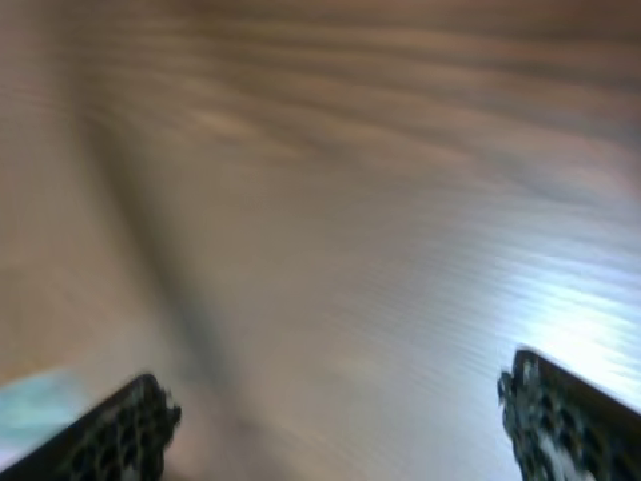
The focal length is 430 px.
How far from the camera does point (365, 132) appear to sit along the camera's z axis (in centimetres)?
17.3

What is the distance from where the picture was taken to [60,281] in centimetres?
55.7

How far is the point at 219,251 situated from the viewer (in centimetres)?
27.1

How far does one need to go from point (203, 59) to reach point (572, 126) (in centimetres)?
18.4

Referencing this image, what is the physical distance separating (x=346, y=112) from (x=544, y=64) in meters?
0.076

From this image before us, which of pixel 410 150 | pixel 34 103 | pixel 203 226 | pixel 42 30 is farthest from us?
pixel 34 103

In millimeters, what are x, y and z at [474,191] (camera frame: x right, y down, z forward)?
(53, -17, 148)

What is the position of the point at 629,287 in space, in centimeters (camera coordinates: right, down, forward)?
(8.9, 1.4, 12.4)

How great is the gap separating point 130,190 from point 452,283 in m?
0.269

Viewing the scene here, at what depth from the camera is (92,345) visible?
534mm

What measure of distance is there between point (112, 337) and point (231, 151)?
33.2 cm

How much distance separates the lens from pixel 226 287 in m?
0.278

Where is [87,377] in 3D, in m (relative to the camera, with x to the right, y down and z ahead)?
(-0.324, 0.190, 0.599)

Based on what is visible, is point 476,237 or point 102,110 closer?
point 476,237

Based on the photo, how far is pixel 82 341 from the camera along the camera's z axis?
0.565 m

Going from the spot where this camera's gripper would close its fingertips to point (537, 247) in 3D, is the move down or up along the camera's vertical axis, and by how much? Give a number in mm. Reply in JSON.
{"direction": "up", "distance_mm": 32}

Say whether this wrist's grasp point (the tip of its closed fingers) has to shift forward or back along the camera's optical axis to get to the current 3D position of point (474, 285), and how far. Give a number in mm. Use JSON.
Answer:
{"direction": "forward", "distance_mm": 63}

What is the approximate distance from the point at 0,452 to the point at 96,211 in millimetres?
679

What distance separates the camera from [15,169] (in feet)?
1.849

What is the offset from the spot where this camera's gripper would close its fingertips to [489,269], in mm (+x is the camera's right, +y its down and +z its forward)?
(60, -24, 57)

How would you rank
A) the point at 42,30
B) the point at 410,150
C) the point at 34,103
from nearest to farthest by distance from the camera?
the point at 410,150
the point at 42,30
the point at 34,103

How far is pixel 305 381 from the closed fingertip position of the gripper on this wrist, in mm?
158

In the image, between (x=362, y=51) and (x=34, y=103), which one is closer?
(x=362, y=51)

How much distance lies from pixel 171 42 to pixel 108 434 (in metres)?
0.234

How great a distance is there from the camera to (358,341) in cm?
20.8

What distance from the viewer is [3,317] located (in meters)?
0.730
